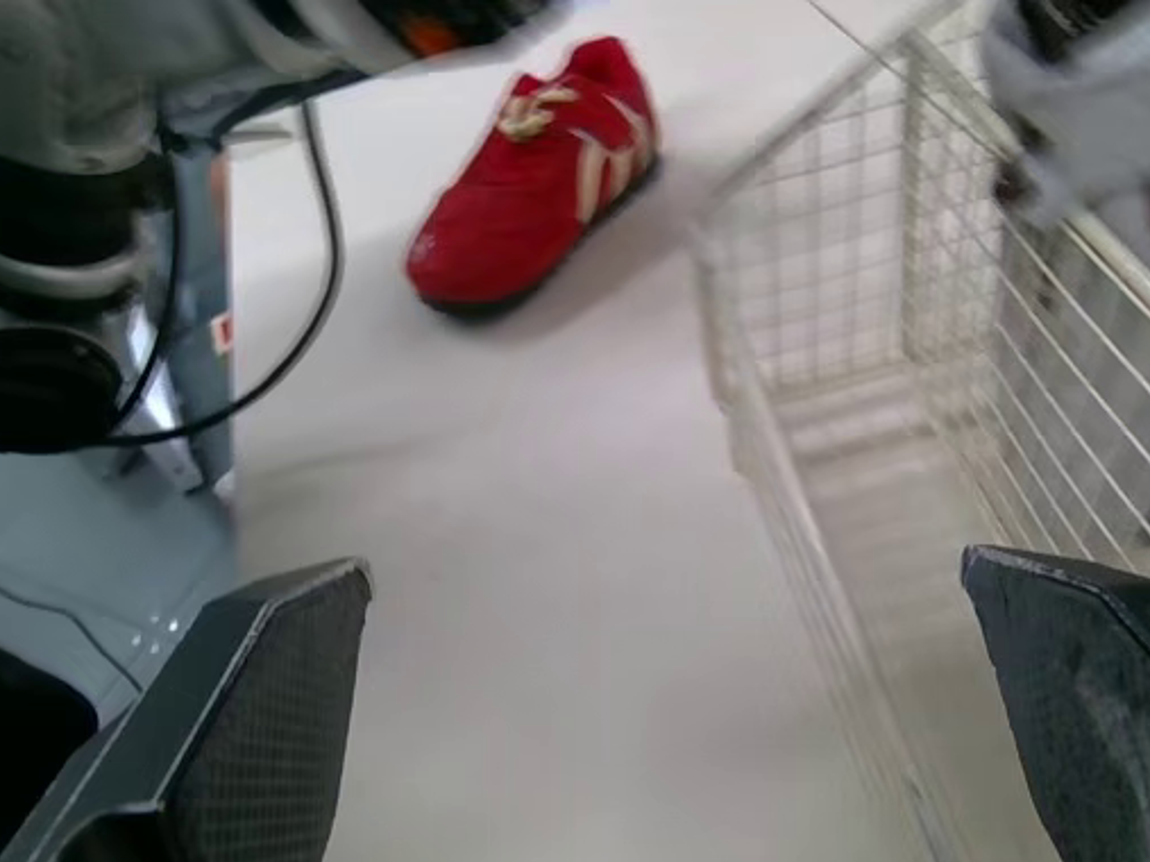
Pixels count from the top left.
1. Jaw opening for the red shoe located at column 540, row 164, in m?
Around 0.071 m.
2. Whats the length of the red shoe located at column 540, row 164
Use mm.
Around 155 mm.
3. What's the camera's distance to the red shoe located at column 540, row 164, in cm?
Around 40.8 cm.
